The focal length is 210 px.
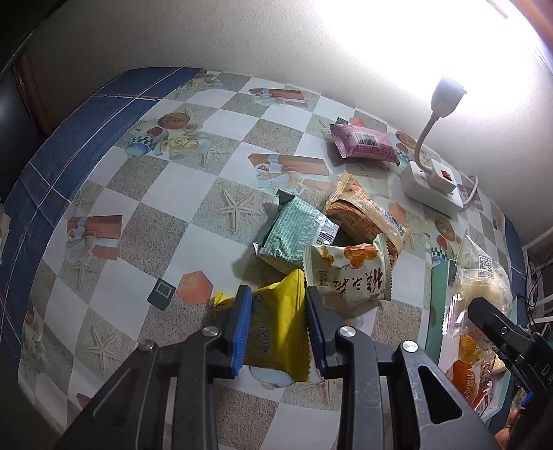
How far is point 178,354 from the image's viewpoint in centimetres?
6.6

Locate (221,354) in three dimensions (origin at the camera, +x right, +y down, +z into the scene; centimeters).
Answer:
(-2.0, 4.3, 6.8)

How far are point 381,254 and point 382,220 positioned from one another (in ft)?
0.114

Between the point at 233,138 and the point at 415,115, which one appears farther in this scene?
the point at 415,115

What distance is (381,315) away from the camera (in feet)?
0.599

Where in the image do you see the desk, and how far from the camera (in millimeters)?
[166, 194], 200 millimeters

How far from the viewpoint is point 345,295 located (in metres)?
0.165

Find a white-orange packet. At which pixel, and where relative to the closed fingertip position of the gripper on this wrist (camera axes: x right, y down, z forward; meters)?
(349, 277), offset (0.060, -0.003, 0.032)

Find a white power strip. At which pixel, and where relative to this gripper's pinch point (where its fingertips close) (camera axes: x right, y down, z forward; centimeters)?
[430,190], offset (21.4, -10.0, 10.1)

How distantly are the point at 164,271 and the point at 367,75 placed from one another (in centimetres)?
41.9

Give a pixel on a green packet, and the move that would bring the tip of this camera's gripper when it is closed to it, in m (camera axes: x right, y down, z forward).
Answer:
(297, 235), offset (0.018, -0.036, 0.043)

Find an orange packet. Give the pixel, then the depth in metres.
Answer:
[363,215], 0.182 metres

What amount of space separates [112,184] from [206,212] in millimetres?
135

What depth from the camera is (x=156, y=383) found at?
0.050 m

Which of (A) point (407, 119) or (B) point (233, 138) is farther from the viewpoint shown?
(A) point (407, 119)

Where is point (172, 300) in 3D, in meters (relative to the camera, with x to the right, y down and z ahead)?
(-0.088, 0.054, 0.160)

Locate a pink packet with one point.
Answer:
(363, 142)

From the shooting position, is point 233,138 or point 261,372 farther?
point 233,138

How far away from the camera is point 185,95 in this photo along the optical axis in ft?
0.912

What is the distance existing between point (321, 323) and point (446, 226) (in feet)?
0.987

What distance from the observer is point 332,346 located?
7.0 cm

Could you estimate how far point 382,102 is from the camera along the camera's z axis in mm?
299

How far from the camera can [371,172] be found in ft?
0.847
